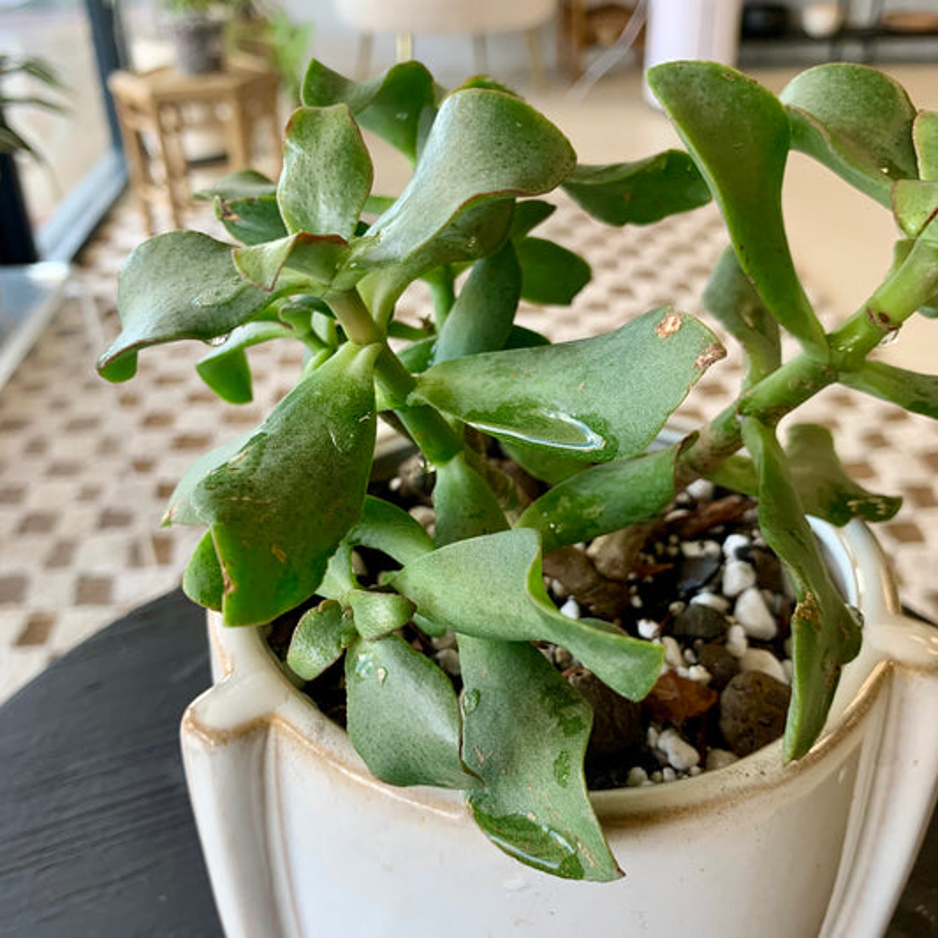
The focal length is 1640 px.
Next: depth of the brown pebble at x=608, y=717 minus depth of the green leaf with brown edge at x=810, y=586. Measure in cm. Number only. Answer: 5.0
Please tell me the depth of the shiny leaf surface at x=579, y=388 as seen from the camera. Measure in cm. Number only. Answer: 28.1
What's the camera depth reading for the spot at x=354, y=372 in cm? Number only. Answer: 28.7
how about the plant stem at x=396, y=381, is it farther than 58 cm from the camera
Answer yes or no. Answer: No.
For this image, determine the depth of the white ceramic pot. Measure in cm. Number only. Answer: 28.7
